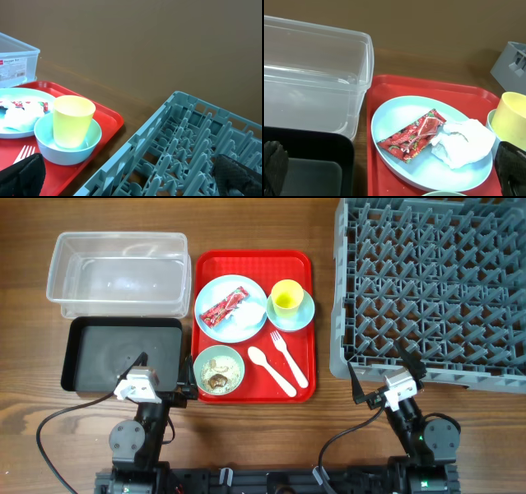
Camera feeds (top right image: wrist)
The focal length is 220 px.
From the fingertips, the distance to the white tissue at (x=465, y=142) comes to 24.4cm.
